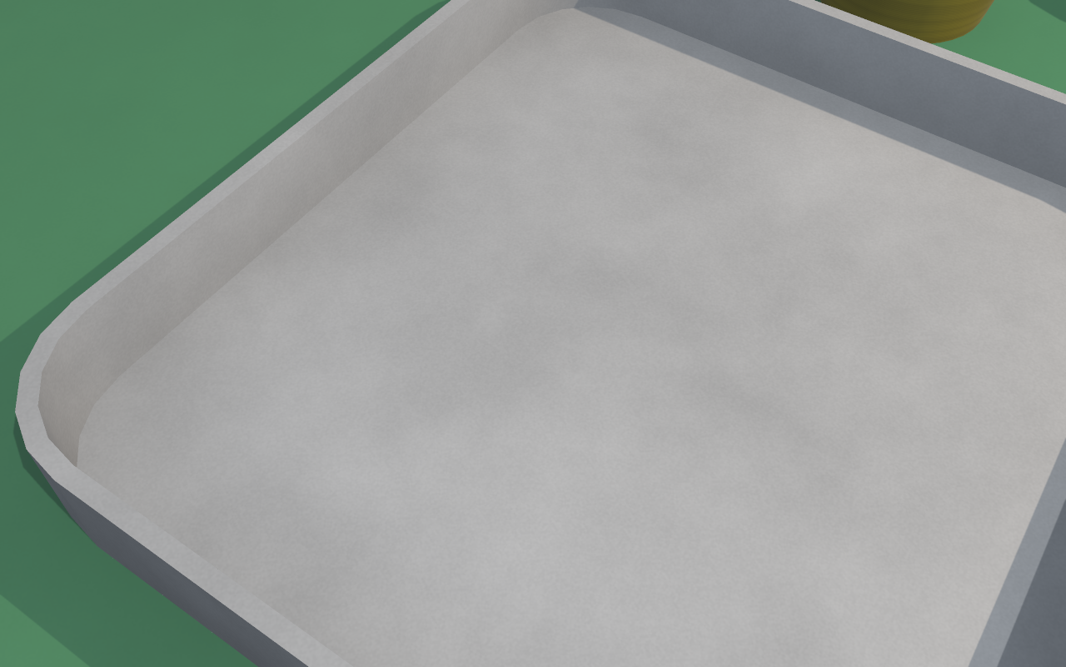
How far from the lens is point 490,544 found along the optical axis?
0.243m

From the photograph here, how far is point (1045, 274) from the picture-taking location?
0.298m

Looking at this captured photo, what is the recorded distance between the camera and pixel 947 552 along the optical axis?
244mm

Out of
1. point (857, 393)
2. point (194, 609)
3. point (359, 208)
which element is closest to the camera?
point (194, 609)

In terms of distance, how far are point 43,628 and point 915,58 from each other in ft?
0.927

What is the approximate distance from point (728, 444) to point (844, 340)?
0.048 metres

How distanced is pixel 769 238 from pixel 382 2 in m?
0.169

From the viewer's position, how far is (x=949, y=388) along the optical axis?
273mm

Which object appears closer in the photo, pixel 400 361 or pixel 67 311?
pixel 67 311

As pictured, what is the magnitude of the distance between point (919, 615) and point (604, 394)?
0.090 m

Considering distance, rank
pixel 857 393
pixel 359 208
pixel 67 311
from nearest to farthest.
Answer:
1. pixel 67 311
2. pixel 857 393
3. pixel 359 208

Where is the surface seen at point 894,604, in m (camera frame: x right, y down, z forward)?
(0.081, 0.060, 0.236)

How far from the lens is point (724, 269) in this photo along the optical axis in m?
0.297

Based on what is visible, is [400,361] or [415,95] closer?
[400,361]

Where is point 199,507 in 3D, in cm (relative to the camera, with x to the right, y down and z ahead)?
(-7.8, 4.1, 24.8)

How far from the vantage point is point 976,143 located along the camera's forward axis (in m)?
0.328

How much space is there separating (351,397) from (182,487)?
0.149 feet

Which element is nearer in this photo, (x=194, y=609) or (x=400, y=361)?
(x=194, y=609)

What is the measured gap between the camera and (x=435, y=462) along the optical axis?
10.09 inches

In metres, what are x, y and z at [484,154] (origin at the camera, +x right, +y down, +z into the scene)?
(-0.015, -0.055, 0.325)

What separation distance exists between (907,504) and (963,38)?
0.198 meters

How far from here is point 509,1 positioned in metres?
0.351

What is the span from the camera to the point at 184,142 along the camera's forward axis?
33.0cm
